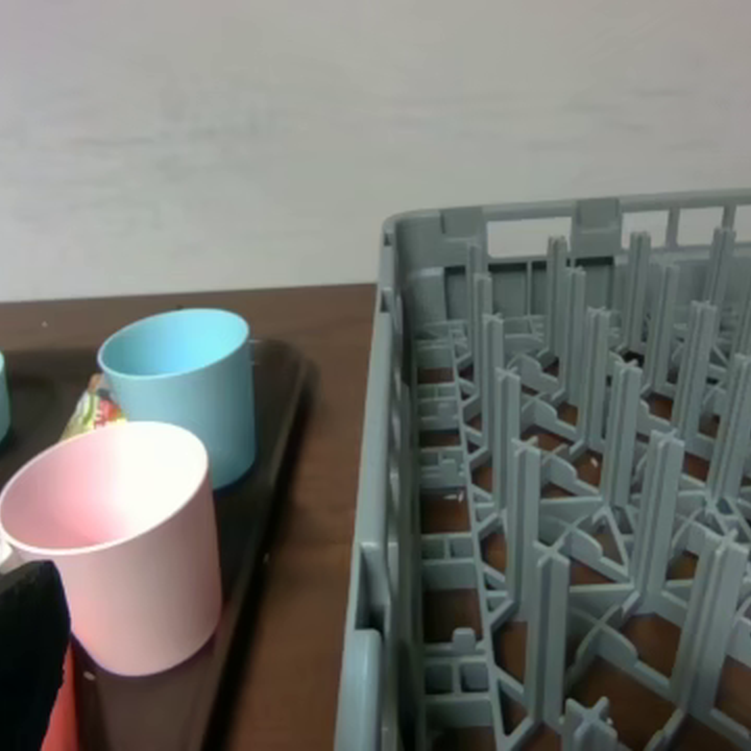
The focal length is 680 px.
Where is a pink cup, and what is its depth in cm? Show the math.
Position in the image: (103, 510)
Edges: (69, 441), (207, 637)
Apparent span = √((207 − 69)² + (637 − 441)²) = 240 px
True span ≈ 9.9 cm
Depth = focal length × true span ÷ apparent span = 680 × 9.9 ÷ 240 = 28.1 cm
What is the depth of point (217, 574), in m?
0.290
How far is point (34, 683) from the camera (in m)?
0.085
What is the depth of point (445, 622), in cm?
28.3
